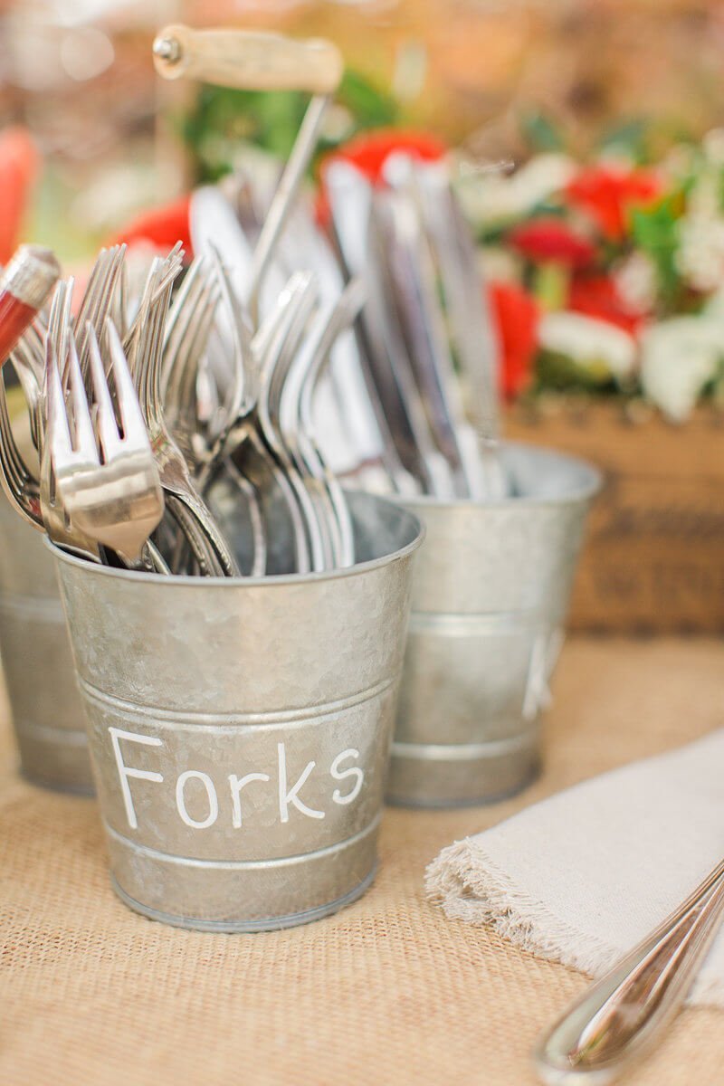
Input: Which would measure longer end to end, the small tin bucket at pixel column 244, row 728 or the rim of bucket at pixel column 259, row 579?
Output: The small tin bucket
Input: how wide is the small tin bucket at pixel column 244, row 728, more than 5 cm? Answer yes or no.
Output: Yes
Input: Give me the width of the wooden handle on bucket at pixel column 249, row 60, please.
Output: 2.2 cm
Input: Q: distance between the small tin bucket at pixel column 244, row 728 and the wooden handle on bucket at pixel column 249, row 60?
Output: 26.7 cm
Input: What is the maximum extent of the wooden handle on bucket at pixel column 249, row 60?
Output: 7.4 cm
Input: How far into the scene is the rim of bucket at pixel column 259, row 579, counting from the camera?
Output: 50.1 cm
